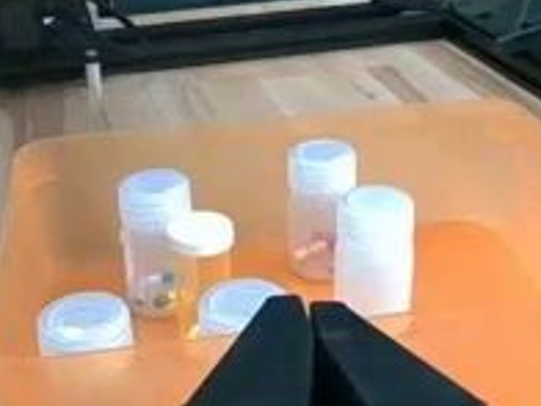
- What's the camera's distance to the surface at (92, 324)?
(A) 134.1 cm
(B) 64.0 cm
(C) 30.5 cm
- C
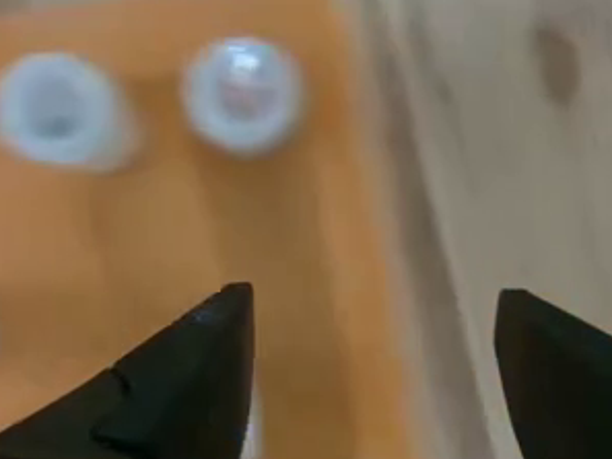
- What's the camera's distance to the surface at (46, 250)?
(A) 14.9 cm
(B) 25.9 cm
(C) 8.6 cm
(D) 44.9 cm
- B
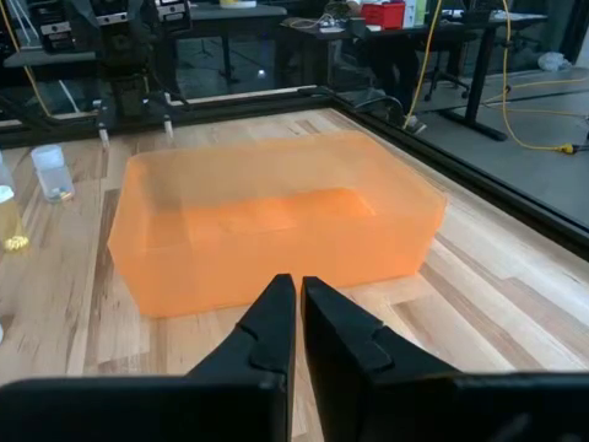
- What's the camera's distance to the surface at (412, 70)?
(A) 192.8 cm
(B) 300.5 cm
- B
